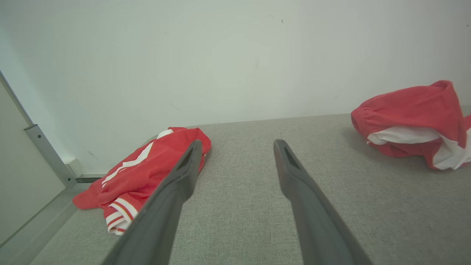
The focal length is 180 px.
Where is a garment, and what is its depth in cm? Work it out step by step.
Location: (118, 193)
Edges: (104, 211), (201, 131)
Span in the image = √((201 - 104)² + (211 - 131)²) = 126 px
Real span ≈ 19.7 cm
Depth = focal length × real span / span in the image = 180 × 19.7 / 126 = 28.1 cm
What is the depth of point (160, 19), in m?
0.557
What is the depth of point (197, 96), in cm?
66.4
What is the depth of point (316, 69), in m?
0.589
